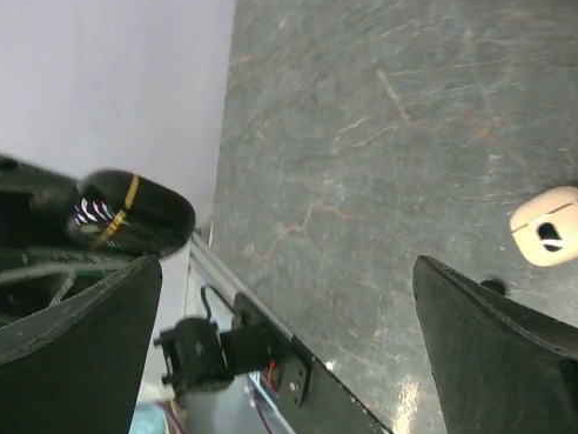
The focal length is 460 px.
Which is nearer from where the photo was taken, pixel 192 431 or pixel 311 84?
pixel 311 84

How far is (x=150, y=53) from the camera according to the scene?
2.367 feet

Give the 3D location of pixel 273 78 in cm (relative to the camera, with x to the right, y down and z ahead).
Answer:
(-2.1, -18.5, 60.6)

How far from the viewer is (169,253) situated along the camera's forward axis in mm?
172

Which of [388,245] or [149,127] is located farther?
[149,127]

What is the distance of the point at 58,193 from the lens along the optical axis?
0.200 m

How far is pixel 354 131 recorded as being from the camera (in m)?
0.474

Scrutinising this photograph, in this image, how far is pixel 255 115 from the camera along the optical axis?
25.64 inches

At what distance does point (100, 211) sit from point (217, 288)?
63.3cm

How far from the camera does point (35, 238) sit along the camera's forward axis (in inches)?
8.81

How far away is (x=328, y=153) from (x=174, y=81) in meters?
0.370

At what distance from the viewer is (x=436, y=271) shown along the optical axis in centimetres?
12.8

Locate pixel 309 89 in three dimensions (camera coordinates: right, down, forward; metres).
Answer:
(0.024, -0.150, 0.538)

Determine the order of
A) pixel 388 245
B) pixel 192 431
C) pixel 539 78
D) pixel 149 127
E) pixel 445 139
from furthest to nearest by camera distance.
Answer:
pixel 192 431
pixel 149 127
pixel 388 245
pixel 445 139
pixel 539 78

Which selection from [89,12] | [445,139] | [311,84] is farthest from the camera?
[89,12]

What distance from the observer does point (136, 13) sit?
0.691m

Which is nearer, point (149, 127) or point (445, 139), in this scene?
point (445, 139)

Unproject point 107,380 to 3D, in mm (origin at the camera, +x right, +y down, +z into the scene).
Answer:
(-42, 38, 107)

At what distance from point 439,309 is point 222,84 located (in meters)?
0.685

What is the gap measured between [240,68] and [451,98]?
0.395 meters

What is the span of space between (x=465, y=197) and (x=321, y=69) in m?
0.238

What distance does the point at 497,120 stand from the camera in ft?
1.110

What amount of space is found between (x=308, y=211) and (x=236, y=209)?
0.191 meters
